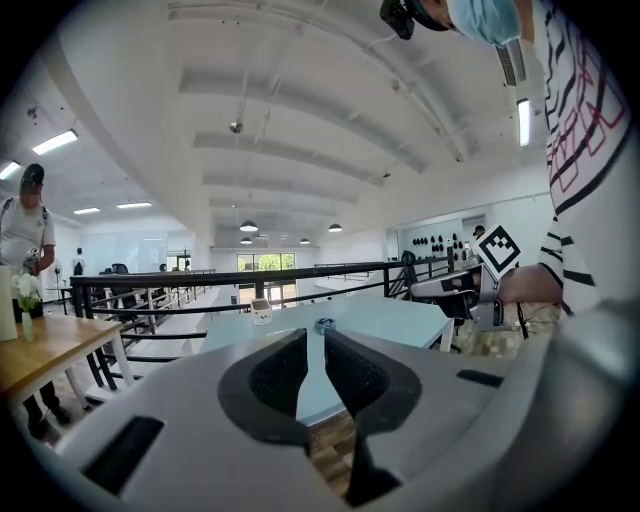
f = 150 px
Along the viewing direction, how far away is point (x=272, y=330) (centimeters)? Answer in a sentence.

The depth of point (x=272, y=330) is 65.0 centimeters.

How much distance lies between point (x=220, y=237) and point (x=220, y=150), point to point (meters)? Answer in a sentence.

In the real scene, point (x=220, y=237) and point (x=220, y=150) are separated by 4.006 meters, point to point.

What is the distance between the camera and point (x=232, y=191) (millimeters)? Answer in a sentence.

Along the camera's viewing axis, point (x=232, y=191) is 4550 millimeters out.

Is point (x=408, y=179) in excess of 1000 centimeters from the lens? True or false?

false

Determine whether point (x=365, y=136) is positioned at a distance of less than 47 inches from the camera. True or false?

false

